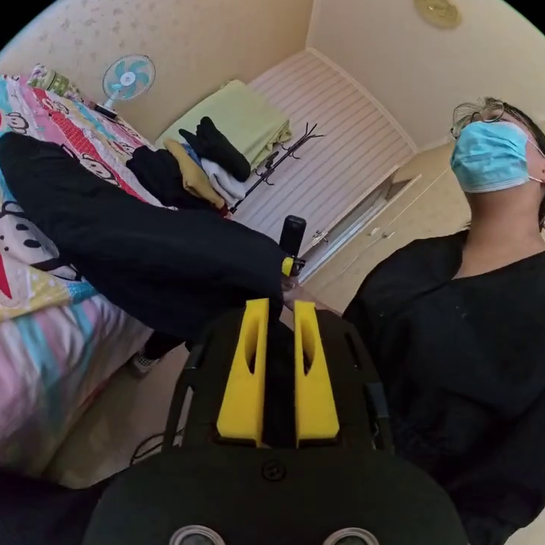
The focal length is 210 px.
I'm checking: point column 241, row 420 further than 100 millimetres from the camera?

No.

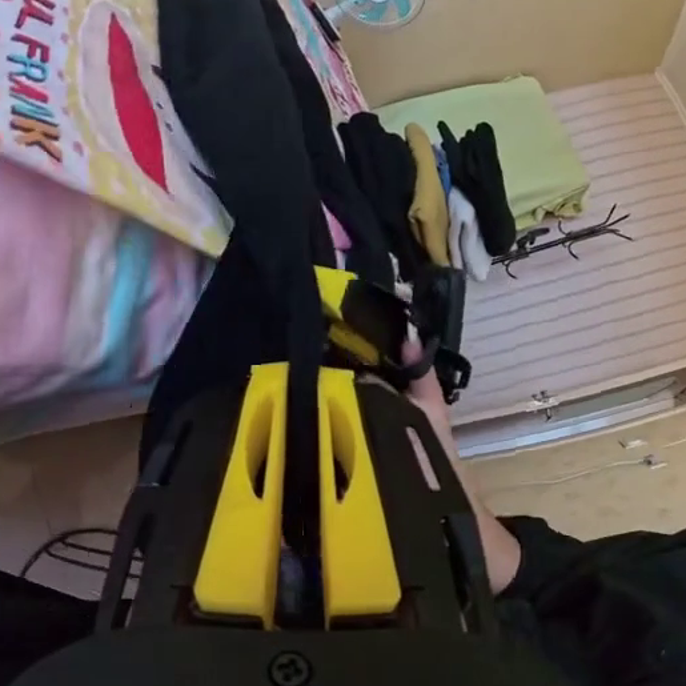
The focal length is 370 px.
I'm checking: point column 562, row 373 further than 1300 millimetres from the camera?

Yes.

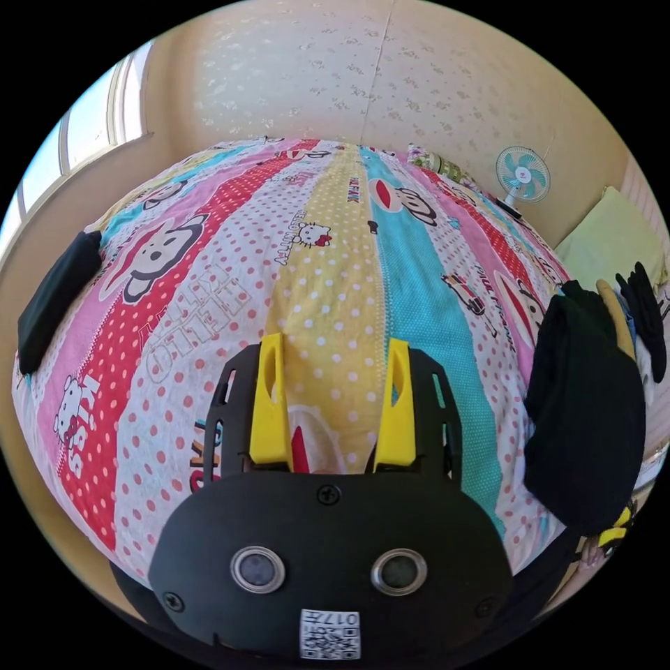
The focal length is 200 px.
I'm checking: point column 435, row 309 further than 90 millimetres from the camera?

Yes.

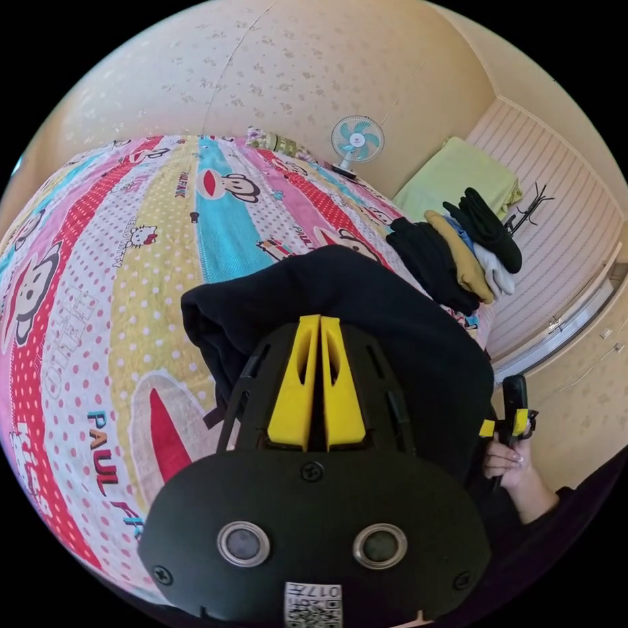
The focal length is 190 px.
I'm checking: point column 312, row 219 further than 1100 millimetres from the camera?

No.

